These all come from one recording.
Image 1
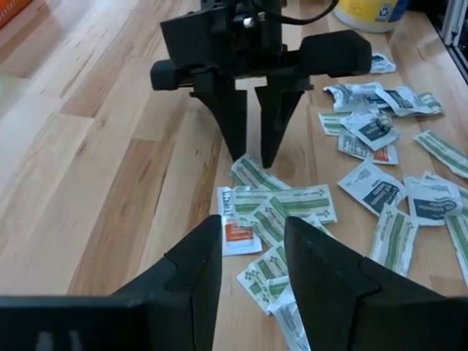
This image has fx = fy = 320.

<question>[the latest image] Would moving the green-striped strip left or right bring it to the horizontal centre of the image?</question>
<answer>left</answer>
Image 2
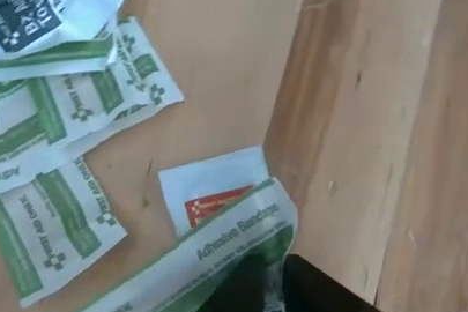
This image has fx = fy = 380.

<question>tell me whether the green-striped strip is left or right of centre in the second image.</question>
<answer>left</answer>
